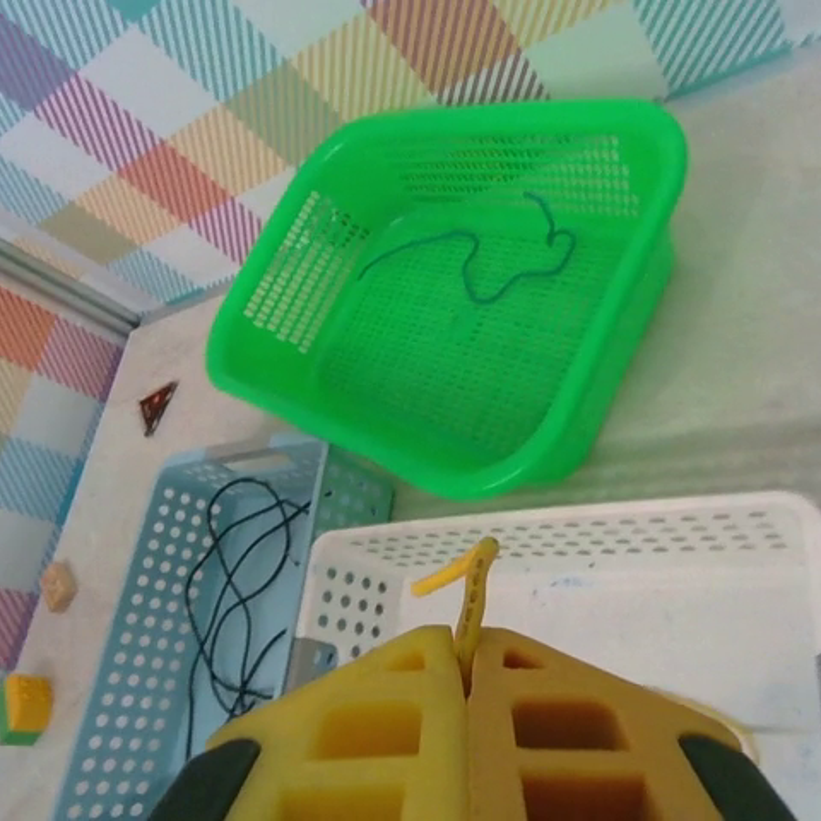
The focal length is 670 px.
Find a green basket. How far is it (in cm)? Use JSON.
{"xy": [440, 303], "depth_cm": 57.0}
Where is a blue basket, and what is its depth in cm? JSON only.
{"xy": [129, 751], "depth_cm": 51.2}
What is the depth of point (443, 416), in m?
0.517
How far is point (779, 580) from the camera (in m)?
0.342
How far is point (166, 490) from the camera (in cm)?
56.9
